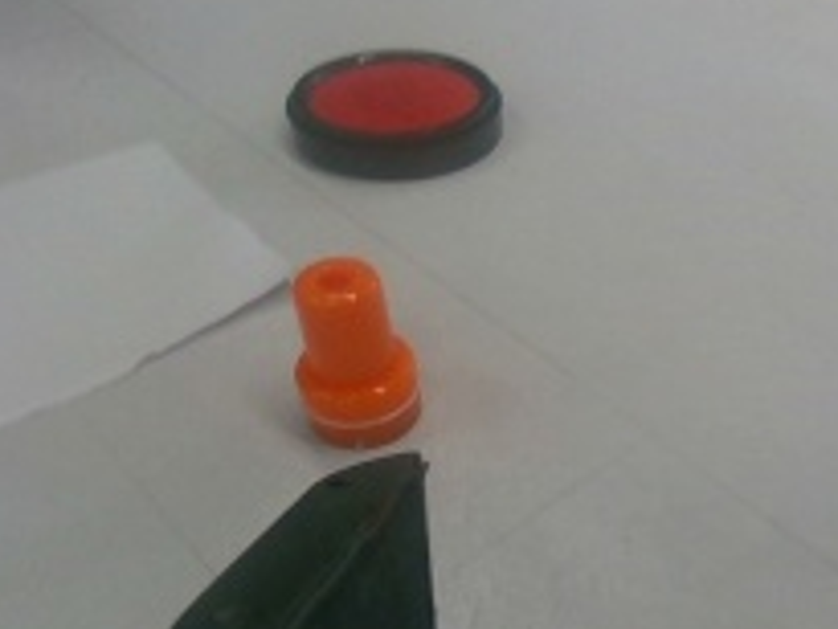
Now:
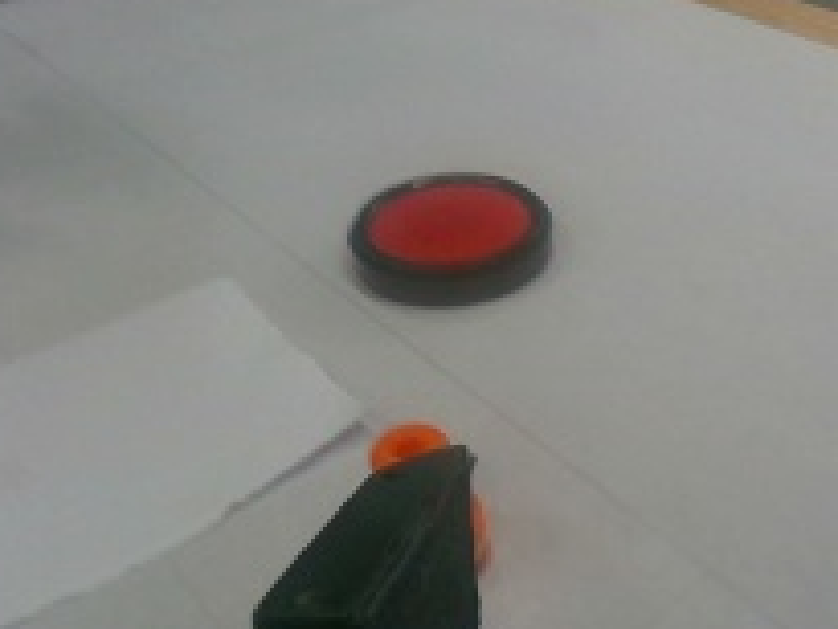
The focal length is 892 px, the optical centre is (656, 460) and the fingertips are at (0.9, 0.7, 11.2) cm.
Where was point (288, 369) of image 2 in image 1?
[215, 232]
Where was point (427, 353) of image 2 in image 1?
[365, 222]
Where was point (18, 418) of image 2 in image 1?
out of view
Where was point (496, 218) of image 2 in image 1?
[444, 95]
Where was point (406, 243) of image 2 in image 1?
[348, 114]
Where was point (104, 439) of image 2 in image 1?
[11, 289]
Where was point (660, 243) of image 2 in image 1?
[615, 129]
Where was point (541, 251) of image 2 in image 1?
[491, 130]
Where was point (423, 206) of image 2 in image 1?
[366, 80]
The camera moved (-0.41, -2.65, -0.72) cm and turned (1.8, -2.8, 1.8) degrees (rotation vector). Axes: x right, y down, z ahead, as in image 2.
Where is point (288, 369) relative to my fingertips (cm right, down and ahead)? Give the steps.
In image 1: (215, 232)
Lens distortion: small
Corrected for the turn = (215, 232) rotated by (-1.8, 2.8, -1.8) degrees = (265, 279)
Disparity in y = 279 − 369 = -90 px
Pixels from centre = 279 − 460 = -181 px
Depth = (focal length × move down − pixels from centre × move ahead) / disparity = (892 × (-2.65) − (-181) × (-0.72)) / (-90) = (-2363.8 − 130.32) / (-90) = -2494.12 / (-90) = 27.7 cm
Right of the camera = (x − centre x) × depth / focal length = (288 − 656) × 27.7 / 892 = -11.4 cm
Down from the camera = (y − centre y) × depth / focal length = (369 − 460) × 27.7 / 892 = -2.8 cm
From the fingertips = (right, down, depth) − fingertips = (-11.4, -2.8, 27.7) − (0.9, 0.7, 11.2) = (-12.3, -3.5, 16.5) cm
Would closing now pinch that exact spot? no
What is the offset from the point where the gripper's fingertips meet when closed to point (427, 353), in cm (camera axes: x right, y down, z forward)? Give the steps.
In image 1: (365, 222)
Lens distortion: small
Corrected for the turn = (365, 222) rotated by (-1.8, 2.8, -1.8) degrees = (408, 263)
Disparity in y = 263 − 353 = -90 px
Pixels from centre = 263 − 460 = -197 px
Depth = (focal length × move down − pixels from centre × move ahead) / disparity = (892 × (-2.65) − (-197) × (-0.72)) / (-90) = (-2363.8 − 141.84) / (-90) = -2505.64 / (-90) = 27.8 cm
Right of the camera = (x − centre x) × depth / focal length = (427 − 656) × 27.8 / 892 = -7.1 cm
Down from the camera = (y − centre y) × depth / focal length = (353 − 460) × 27.8 / 892 = -3.3 cm
From the fingertips = (right, down, depth) − fingertips = (-7.1, -3.3, 27.8) − (0.9, 0.7, 11.2) = (-8.0, -4.0, 16.6) cm
Would closing now pinch that exact spot? no
